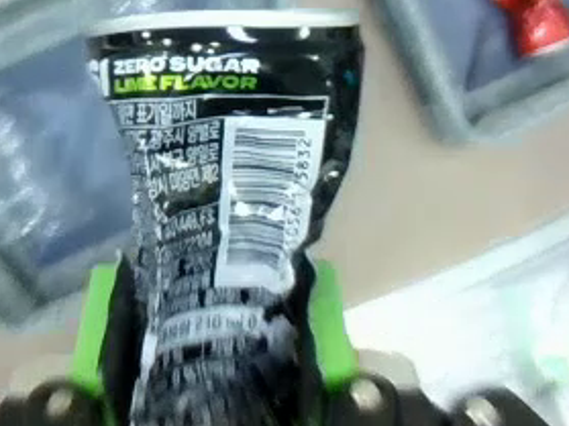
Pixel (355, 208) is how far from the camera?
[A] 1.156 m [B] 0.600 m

[B]

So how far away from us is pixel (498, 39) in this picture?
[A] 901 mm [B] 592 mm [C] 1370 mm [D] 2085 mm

[B]

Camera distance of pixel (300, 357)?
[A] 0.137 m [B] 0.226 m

[A]

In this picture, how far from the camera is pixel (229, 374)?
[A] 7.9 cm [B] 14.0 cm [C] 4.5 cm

[B]

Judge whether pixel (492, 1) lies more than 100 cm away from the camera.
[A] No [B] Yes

[A]

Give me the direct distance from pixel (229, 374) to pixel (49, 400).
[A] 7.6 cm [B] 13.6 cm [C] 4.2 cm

[C]

